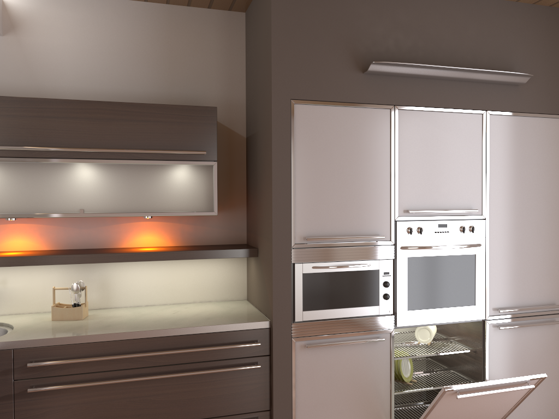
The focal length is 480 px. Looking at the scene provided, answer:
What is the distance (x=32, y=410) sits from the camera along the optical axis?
7.21ft

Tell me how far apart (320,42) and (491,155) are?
4.00 ft

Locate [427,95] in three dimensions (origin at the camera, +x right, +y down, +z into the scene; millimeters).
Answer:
(825, -639, 2704)

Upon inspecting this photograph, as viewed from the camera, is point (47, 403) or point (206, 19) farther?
point (206, 19)

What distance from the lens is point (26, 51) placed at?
2.67 metres

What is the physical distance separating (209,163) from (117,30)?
38.2 inches

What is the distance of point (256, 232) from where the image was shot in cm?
278

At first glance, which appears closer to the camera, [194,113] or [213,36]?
[194,113]

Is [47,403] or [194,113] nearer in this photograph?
[47,403]

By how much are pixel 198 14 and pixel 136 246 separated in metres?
1.44

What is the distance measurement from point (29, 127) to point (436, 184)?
85.5 inches

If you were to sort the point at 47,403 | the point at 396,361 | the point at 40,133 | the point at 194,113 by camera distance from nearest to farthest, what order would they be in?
the point at 47,403 < the point at 40,133 < the point at 194,113 < the point at 396,361

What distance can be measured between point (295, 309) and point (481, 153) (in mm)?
1422

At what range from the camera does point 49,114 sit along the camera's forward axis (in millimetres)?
2420

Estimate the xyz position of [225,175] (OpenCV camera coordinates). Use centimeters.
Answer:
(-34, -21, 299)

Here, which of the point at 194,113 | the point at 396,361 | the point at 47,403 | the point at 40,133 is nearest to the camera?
the point at 47,403

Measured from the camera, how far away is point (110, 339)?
2.29 m

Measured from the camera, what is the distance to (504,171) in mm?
2872

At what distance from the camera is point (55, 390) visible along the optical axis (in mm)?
2222

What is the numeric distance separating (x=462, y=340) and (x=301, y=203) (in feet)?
4.72

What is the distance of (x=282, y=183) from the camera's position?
247cm

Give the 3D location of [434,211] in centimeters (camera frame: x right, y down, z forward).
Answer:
(87, 1, 270)

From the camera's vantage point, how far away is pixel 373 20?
2.60 metres
